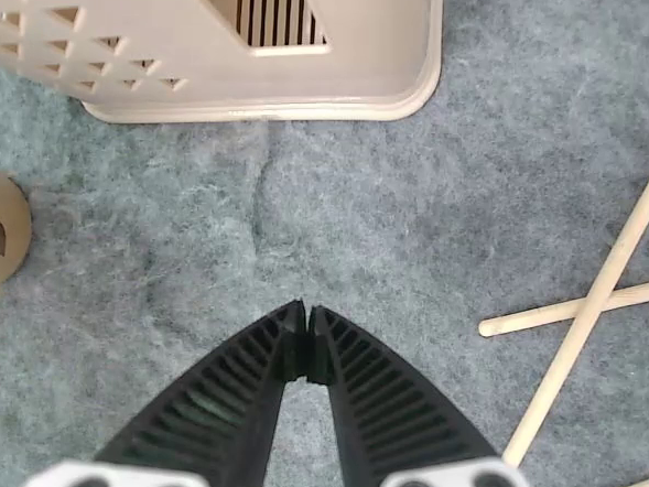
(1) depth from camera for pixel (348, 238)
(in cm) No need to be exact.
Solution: 19 cm
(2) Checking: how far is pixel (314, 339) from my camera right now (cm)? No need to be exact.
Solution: 12 cm
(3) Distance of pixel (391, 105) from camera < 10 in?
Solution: Yes
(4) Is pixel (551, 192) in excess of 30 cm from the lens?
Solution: No
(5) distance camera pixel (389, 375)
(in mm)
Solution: 103 mm
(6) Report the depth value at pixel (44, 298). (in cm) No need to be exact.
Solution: 22 cm
